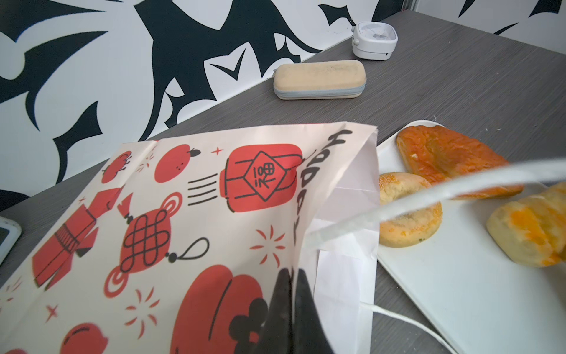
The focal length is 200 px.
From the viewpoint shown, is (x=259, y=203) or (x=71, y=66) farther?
(x=71, y=66)

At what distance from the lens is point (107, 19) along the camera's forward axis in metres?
0.296

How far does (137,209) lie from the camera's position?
7.12 inches

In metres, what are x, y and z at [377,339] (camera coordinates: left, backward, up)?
(-0.086, -0.192, -0.155)

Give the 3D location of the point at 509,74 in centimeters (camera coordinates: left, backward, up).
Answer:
(-42.7, -38.1, 17.2)

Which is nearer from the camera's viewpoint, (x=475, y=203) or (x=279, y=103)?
(x=475, y=203)

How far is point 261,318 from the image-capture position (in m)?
0.115

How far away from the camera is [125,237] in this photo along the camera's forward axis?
0.170 metres

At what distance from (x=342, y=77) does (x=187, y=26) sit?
0.293 meters

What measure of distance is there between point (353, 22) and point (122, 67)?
55.7 centimetres

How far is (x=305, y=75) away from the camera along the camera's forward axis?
37.5 cm

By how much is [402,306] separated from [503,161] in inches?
8.05

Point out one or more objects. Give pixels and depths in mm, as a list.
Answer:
- paper bag (183, 208): 168 mm

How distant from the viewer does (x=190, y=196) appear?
0.172 m

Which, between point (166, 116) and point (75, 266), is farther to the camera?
point (166, 116)

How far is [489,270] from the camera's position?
211 millimetres

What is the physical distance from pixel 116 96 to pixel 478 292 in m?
0.579

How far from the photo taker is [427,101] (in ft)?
1.196
